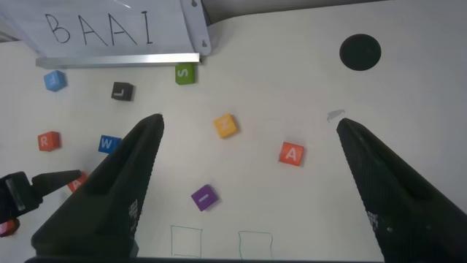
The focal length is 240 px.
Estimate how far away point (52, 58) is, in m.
0.44
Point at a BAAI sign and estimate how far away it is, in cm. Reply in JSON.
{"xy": [102, 29], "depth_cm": 37.9}
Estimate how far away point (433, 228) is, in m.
0.07
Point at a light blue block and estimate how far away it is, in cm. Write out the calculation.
Location: (53, 80)
Opposite edges: (52, 71), (58, 90)
Span in pixels = sqrt((58 - 52)^2 + (90 - 71)^2) = 20 px
Real span ≈ 3.7 cm
Depth = focal length * real span / span in pixels = 240 * 3.7 / 20 = 44.4 cm
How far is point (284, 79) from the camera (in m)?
0.38
